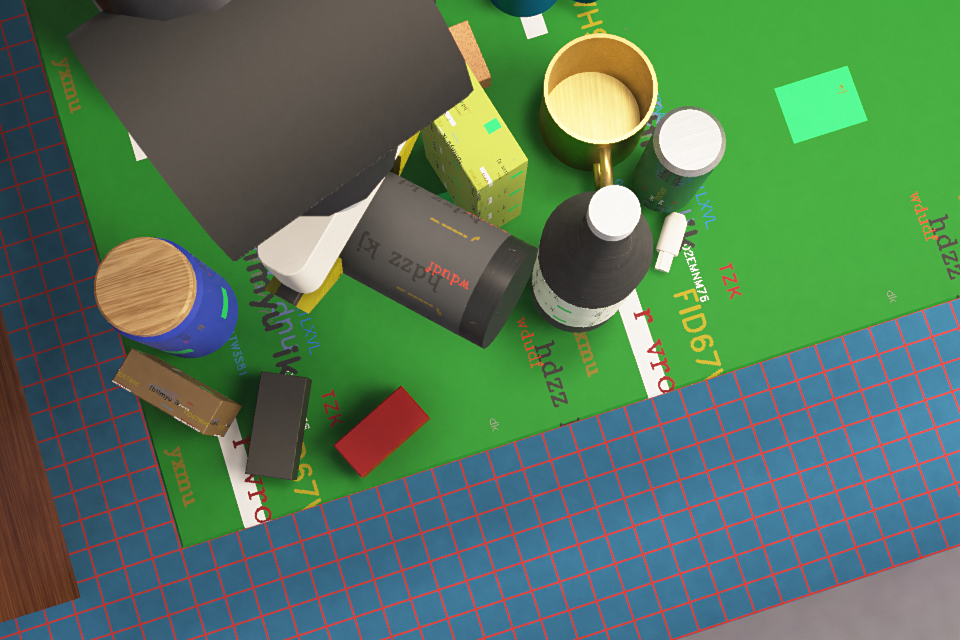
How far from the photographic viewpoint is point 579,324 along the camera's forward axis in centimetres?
95.9

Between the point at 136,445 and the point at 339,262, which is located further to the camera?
the point at 136,445

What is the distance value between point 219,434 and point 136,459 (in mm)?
789

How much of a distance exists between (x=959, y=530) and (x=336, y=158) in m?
1.473

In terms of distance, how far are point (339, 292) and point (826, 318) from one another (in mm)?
400

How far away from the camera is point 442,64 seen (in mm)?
458

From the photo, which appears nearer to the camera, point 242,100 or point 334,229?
point 242,100

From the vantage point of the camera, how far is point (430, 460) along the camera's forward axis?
1004mm

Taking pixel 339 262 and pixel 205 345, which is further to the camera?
pixel 205 345

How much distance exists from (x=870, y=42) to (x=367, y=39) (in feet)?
2.361

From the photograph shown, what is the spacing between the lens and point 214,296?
36.39 inches

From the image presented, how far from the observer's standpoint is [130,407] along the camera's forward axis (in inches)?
68.04

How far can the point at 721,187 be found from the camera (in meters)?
1.030

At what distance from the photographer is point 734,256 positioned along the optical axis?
1.023 meters

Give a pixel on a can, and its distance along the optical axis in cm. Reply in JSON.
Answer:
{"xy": [678, 158], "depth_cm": 89.6}

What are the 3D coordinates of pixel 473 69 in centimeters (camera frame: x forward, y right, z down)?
(101.6, -0.5, -20.5)

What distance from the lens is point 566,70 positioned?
3.327 feet

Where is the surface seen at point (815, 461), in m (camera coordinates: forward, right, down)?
(1.716, 0.464, 0.196)
